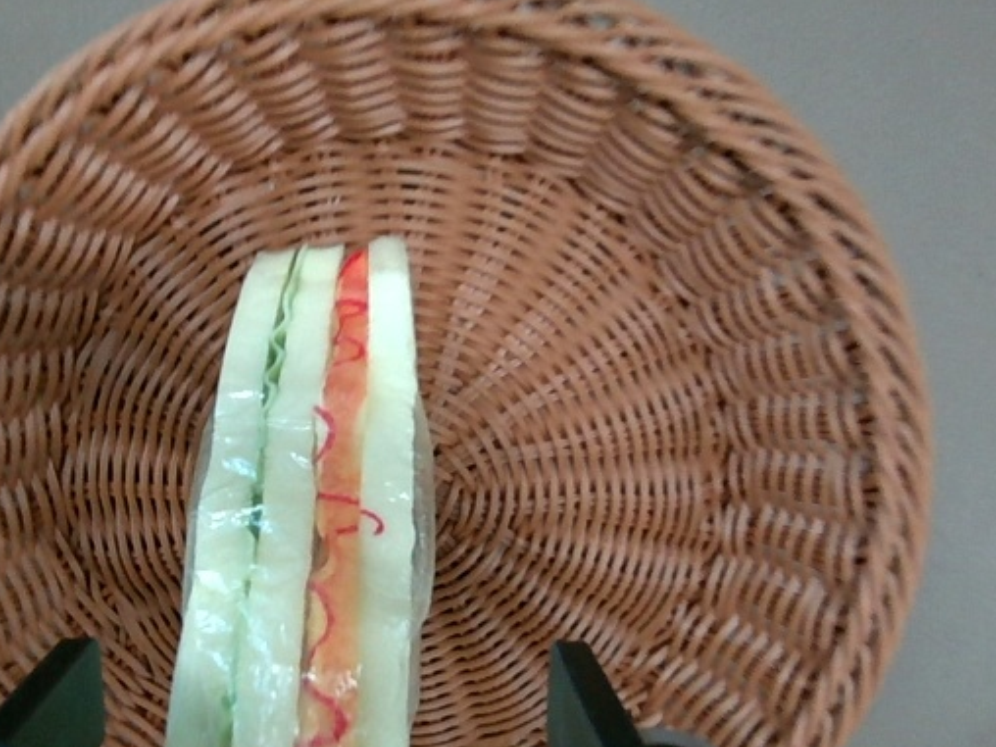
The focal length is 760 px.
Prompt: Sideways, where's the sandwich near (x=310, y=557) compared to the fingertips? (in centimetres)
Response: My estimate is 0.4 cm left.

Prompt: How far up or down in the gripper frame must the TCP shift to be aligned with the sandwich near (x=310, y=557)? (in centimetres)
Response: 2.0 cm up in the wrist view.

